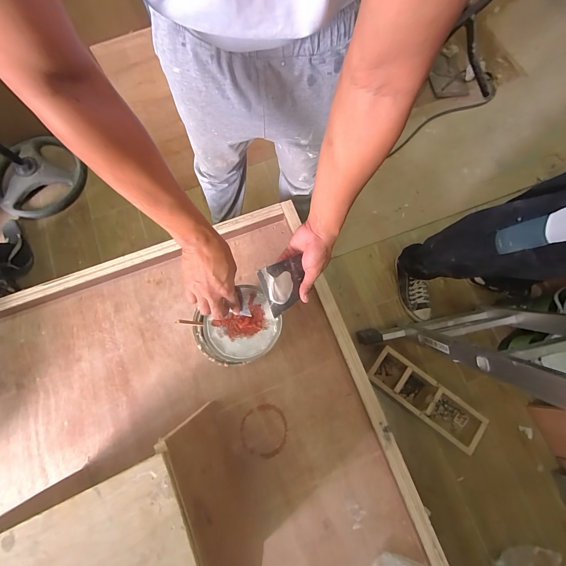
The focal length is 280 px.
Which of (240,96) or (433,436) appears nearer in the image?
(240,96)

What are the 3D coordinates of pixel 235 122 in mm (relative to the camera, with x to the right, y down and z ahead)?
(-101, -339, 586)

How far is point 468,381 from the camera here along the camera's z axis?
1.056m

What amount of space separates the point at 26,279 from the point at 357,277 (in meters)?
1.348

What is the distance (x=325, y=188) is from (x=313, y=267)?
141mm

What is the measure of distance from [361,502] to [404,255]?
2.621 ft

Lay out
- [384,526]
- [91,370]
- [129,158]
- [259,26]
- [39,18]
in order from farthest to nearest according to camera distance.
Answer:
[91,370] > [384,526] > [129,158] > [259,26] > [39,18]

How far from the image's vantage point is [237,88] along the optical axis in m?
0.505

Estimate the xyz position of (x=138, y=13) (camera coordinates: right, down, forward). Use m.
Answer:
(-0.526, -0.981, 1.008)

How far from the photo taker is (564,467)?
0.976m

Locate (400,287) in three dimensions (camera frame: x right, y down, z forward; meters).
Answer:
(0.478, 0.017, 1.125)

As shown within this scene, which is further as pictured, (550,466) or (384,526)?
(550,466)

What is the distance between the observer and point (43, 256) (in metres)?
1.160

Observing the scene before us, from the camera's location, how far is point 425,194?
123.4cm

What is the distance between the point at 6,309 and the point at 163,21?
770mm

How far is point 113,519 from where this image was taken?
0.382 metres

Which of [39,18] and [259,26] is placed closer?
[39,18]

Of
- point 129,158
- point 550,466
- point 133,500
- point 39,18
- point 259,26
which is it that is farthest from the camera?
point 550,466

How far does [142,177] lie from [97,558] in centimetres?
50.9

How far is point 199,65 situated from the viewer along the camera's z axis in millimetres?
477

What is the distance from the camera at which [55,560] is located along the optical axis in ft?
1.212

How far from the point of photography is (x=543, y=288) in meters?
1.088

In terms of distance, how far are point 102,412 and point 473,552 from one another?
123.5cm
